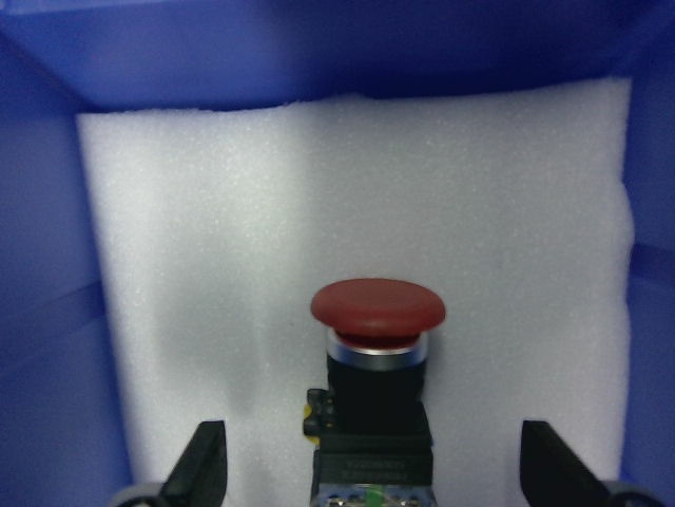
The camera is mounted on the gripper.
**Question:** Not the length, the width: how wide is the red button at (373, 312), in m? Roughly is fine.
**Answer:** My estimate is 0.04 m.

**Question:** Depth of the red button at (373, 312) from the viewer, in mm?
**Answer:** About 127 mm.

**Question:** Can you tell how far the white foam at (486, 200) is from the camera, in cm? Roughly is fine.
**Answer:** Looks like 16 cm.

